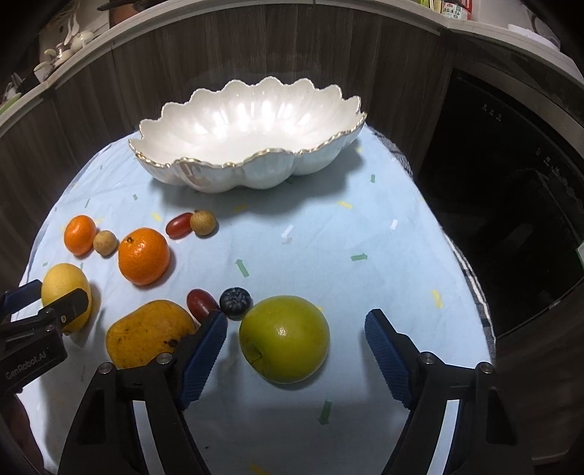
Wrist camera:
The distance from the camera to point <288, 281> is 16.0cm.
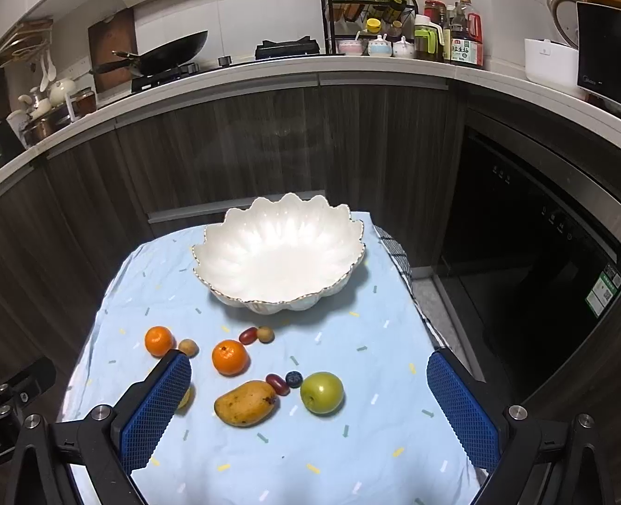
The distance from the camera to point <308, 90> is 63.9cm.
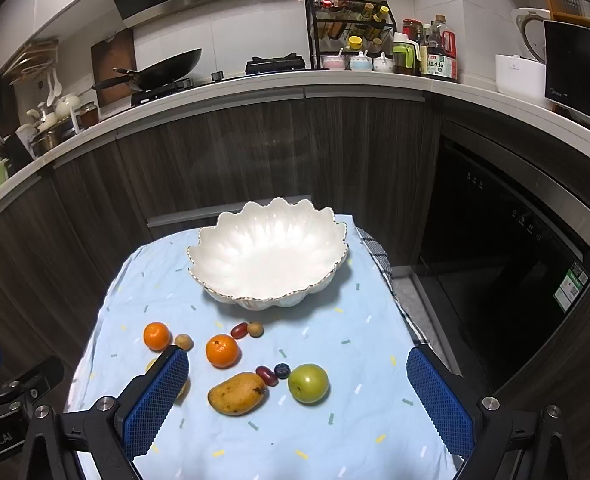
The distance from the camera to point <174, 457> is 21.4cm.
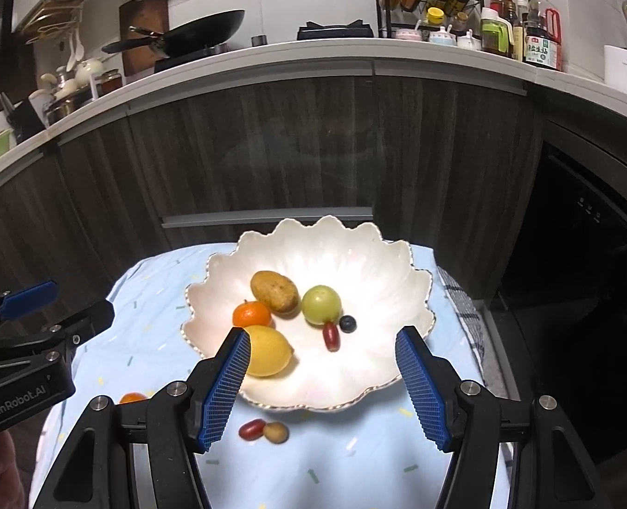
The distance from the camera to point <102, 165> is 62.4cm.
